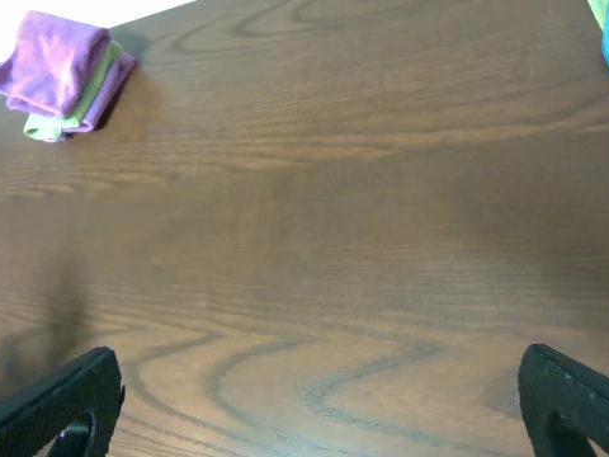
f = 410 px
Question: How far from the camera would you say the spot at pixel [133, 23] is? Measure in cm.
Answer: That's 71.6 cm.

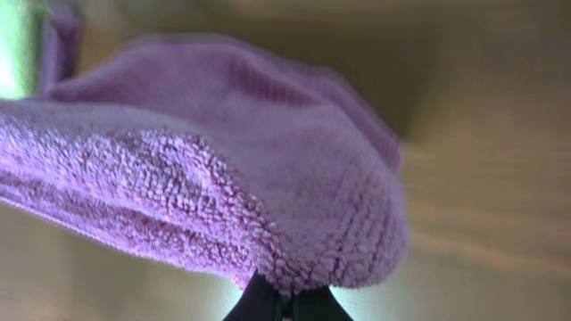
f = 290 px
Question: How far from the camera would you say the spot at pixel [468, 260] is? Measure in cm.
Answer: That's 22.1 cm.

